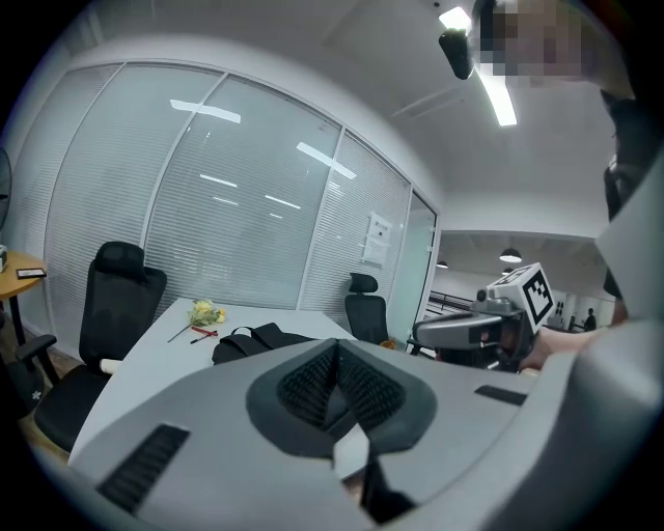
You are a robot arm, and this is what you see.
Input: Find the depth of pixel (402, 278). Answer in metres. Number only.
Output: 1.89
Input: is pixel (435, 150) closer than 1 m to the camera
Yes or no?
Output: No
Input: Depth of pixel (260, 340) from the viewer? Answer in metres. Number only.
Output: 0.49
